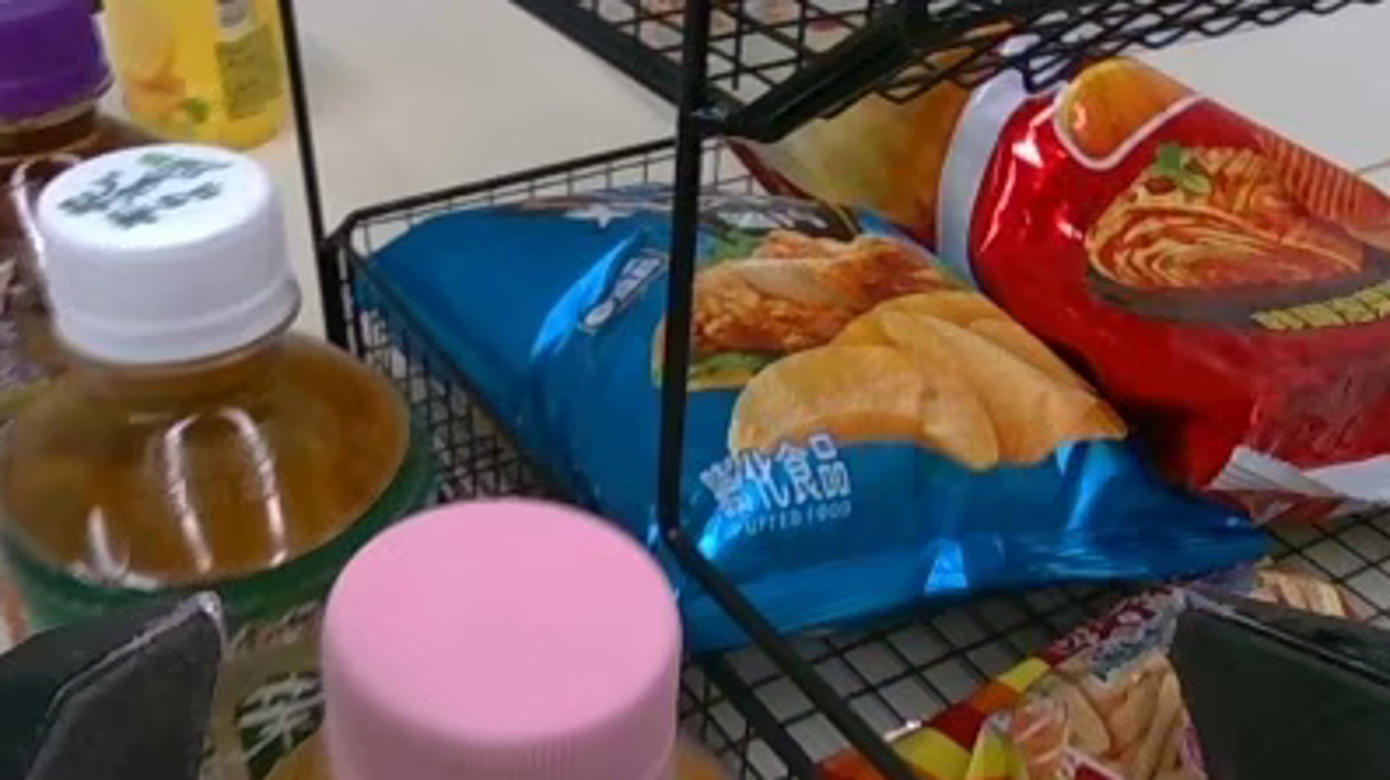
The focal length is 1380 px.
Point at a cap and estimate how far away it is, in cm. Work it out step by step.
Pixel: (495, 634)
Edge pixels: (327, 690), (677, 690)
Apparent span = 677 - 327 = 350 px
Real span ~ 2.8 cm
Distance from the camera = focal length * real span / apparent span = 1380 * 2.8 / 350 = 11.0 cm
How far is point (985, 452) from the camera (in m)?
0.263
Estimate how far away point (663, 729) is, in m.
0.112
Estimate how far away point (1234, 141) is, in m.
0.321
